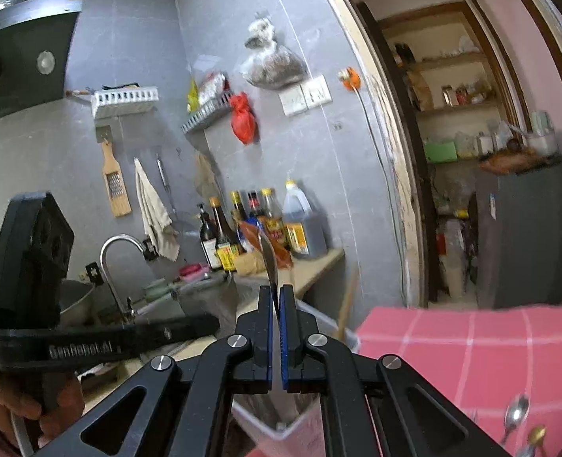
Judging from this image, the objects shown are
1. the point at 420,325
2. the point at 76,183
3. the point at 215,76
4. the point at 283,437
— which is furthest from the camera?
the point at 215,76

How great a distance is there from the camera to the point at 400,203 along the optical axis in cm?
62.5

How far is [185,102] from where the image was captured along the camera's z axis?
93.0 centimetres

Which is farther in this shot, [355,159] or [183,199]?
[183,199]

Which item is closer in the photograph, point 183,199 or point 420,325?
point 420,325

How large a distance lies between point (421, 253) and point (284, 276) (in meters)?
0.43

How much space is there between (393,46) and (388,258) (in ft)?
5.84

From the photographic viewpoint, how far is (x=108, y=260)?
66.8cm

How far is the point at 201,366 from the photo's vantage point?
6.0cm

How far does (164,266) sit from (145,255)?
0.09 m

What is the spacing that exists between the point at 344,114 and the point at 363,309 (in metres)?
0.64

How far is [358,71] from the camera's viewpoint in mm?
549

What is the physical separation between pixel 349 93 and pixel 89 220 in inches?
35.87

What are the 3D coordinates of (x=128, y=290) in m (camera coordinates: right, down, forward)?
(-0.537, 0.218, 0.715)

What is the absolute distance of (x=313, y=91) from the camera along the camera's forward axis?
25.45 inches

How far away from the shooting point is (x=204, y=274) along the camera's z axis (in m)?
0.86

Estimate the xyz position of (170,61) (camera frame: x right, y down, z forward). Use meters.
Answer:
(-0.510, -0.793, 0.860)

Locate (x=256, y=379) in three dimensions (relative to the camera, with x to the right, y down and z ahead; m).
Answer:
(-0.007, 0.044, 0.061)

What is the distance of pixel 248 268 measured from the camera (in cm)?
75.3

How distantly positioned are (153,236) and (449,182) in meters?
1.92

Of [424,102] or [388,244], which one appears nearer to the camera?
[388,244]

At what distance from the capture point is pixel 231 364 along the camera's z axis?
65mm

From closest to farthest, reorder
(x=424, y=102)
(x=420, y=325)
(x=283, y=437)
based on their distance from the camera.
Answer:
(x=283, y=437), (x=420, y=325), (x=424, y=102)
